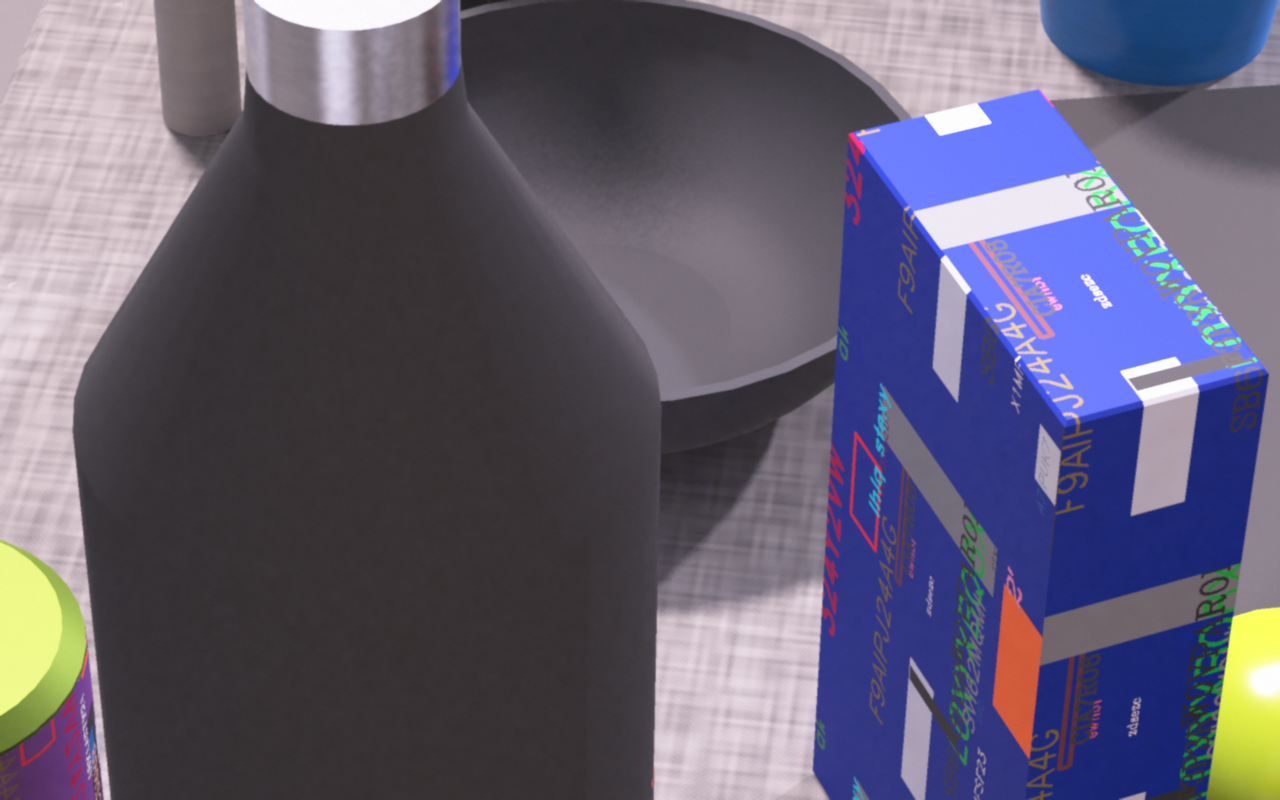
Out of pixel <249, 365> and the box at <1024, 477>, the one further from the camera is the box at <1024, 477>.
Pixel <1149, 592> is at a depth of 73.3 cm.
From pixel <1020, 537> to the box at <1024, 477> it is 1.4 cm.
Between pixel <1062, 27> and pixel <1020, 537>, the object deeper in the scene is pixel <1062, 27>.
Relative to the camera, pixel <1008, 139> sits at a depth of 75.9 cm.
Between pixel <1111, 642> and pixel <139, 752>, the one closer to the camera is pixel <139, 752>.
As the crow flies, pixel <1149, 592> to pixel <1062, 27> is 36.3 cm.
